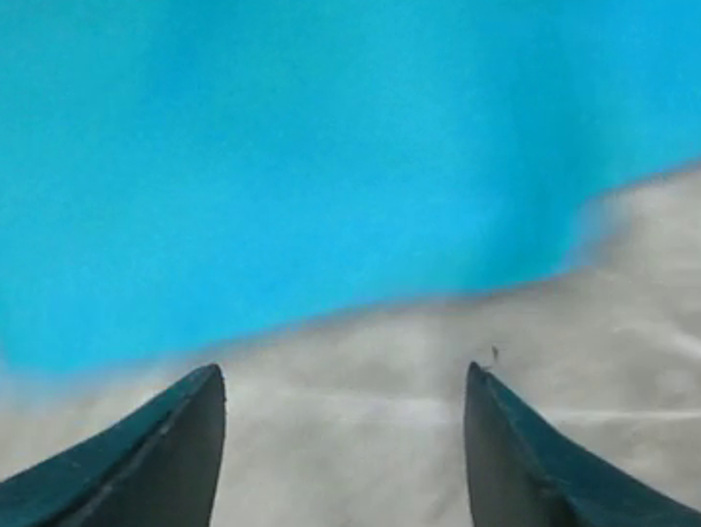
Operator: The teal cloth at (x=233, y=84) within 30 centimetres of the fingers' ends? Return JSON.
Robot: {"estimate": true}
